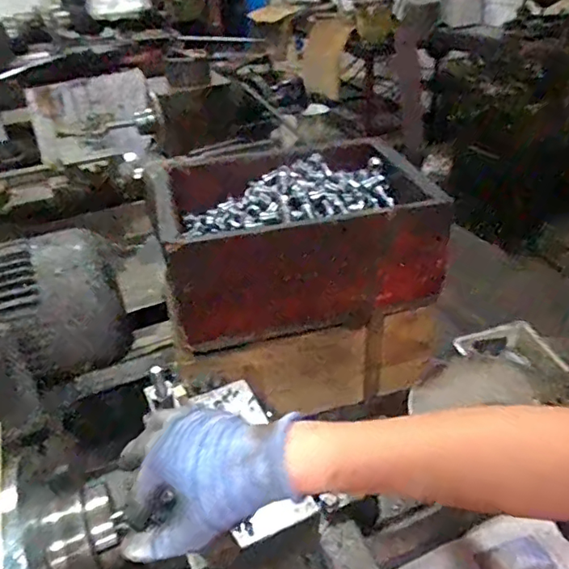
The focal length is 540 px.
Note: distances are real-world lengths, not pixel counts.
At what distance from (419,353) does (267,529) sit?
0.386 metres

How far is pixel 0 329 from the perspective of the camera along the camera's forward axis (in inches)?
23.42

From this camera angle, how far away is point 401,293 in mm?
711

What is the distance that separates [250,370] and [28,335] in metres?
0.275

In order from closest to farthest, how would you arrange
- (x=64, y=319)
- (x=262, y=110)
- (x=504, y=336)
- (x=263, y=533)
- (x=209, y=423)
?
1. (x=209, y=423)
2. (x=263, y=533)
3. (x=64, y=319)
4. (x=504, y=336)
5. (x=262, y=110)

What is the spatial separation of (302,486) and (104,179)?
1008mm

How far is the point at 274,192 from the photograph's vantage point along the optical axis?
2.493ft

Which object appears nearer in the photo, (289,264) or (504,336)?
(289,264)

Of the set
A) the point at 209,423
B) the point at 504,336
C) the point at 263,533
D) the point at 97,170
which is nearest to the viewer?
the point at 209,423

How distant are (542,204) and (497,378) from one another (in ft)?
0.788

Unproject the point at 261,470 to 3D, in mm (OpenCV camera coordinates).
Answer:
(-15, 121, 351)

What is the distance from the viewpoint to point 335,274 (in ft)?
2.279

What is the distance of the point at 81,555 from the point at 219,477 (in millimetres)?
140

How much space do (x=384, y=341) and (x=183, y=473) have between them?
1.463 ft

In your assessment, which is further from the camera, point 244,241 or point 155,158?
point 155,158

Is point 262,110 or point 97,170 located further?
point 262,110

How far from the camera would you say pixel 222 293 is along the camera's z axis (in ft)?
2.271

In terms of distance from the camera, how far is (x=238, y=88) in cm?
132.5

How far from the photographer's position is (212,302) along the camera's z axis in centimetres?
69.2

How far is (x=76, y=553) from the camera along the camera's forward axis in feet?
1.308

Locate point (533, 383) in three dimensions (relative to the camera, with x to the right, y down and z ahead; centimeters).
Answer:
(29.3, 11.7, 63.8)

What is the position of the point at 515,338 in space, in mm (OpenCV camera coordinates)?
(363, 85, 852)

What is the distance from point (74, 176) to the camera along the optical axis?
119.3 cm
